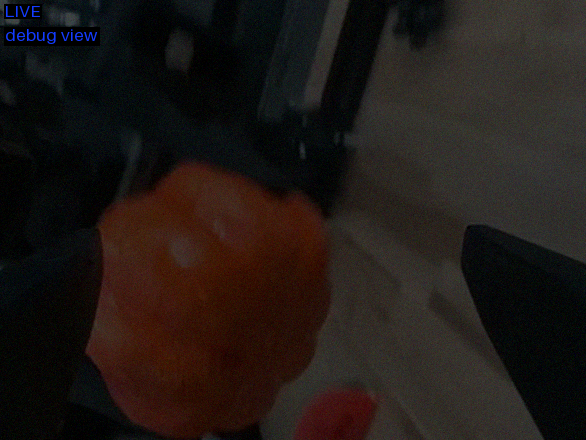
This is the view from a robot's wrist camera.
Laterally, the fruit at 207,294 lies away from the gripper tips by 2.0 centimetres left.
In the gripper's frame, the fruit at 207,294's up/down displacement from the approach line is 2.6 centimetres down.
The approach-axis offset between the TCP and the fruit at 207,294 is 2.0 centimetres.
